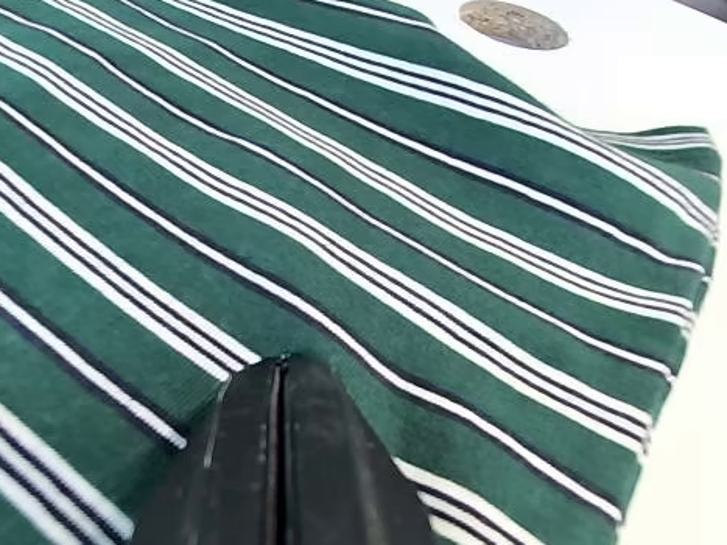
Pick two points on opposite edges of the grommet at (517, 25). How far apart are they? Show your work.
Actual span ≈ 6.3 cm
Endpoints: (460, 7), (567, 42)
Span in pixels = √((567 - 460)² + (42 - 7)²) = 113 px
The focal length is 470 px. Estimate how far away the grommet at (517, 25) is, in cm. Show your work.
Depth = focal length · actual span / span in pixels = 470 · 6.3 / 113 = 26.2 cm
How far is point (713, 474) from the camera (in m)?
0.11
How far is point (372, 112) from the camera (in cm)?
15.9
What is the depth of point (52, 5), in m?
0.19
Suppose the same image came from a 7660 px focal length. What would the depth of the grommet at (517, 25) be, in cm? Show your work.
Depth = focal length · actual span / span in pixels = 7660 · 6.3 / 113 = 427.1 cm
